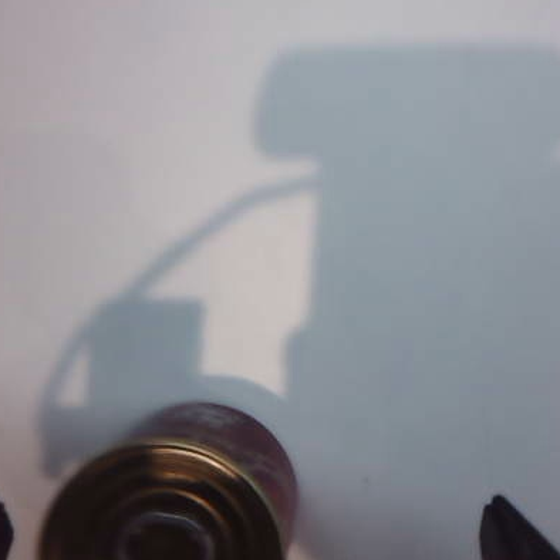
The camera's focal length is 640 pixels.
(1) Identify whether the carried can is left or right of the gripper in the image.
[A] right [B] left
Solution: B
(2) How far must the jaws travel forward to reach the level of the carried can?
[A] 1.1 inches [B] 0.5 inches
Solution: A
